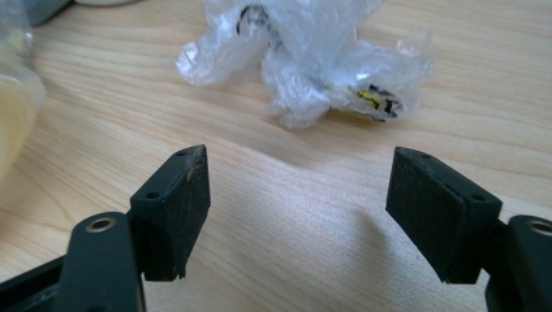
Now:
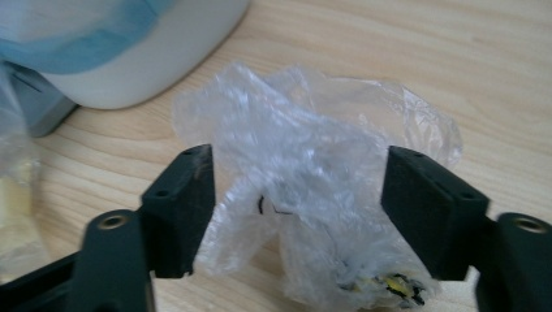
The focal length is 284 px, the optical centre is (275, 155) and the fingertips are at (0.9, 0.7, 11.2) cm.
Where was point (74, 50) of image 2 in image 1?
out of view
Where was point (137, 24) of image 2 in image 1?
out of view
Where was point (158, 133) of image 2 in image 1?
[151, 22]
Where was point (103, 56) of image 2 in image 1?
out of view
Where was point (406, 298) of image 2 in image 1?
[379, 108]
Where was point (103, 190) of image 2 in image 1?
[96, 63]
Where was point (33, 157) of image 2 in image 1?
[26, 31]
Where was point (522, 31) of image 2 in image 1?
out of view
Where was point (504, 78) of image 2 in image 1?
out of view
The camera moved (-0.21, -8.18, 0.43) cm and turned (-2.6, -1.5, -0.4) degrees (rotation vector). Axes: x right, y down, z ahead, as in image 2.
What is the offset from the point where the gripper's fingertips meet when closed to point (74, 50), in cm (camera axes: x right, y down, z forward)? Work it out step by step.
Match in image 1: out of view, so can't triangulate
Depth ≈ 13.5 cm
Right of the camera = (x - centre x) × depth / focal length = (74 - 275) × 13.5 / 284 = -9.6 cm
Down from the camera = (y - centre y) × depth / focal length = (50 - 155) × 13.5 / 284 = -5.0 cm
From the fingertips = (right, down, depth) - fingertips = (-9.6, -5.0, 13.5) - (0.9, 0.7, 11.2) = (-10.5, -5.7, 2.3) cm
If I closed now, would that point be between the fingertips? no
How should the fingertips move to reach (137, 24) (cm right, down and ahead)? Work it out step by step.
Match in image 1: out of view, so can't triangulate
Depth ≈ 14.1 cm
Right of the camera = (x - centre x) × depth / focal length = (137 - 275) × 14.1 / 284 = -6.9 cm
Down from the camera = (y - centre y) × depth / focal length = (24 - 155) × 14.1 / 284 = -6.5 cm
From the fingertips = (right, down, depth) - fingertips = (-6.9, -6.5, 14.1) - (0.9, 0.7, 11.2) = (-7.8, -7.2, 2.9) cm
If I closed now, would that point be between the fingertips? no
